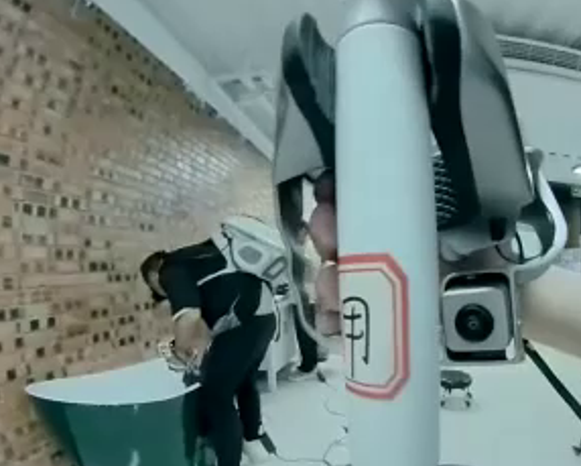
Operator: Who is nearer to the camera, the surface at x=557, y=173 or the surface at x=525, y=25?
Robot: the surface at x=525, y=25
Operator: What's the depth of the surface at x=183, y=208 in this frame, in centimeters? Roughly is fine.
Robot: about 230 cm
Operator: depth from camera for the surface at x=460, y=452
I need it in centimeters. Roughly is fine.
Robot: about 125 cm
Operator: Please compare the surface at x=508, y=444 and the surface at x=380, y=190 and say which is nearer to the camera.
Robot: the surface at x=380, y=190
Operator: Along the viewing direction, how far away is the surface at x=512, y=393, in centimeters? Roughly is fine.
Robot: about 191 cm
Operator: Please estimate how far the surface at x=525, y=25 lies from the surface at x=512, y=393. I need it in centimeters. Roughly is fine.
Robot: about 295 cm
